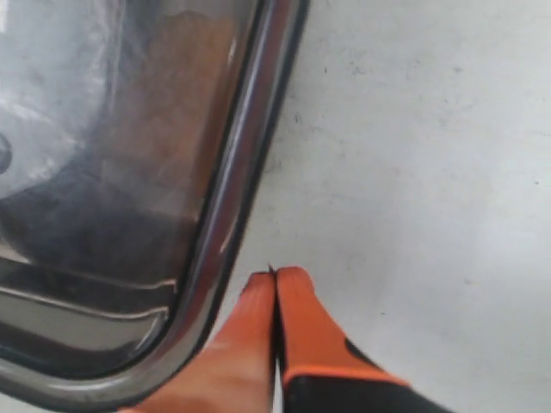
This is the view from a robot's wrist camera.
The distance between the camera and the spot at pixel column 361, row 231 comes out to 17.2 centimeters.
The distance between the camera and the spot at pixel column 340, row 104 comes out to 16.7 centimeters.
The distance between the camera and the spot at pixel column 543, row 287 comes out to 16.5 centimeters.
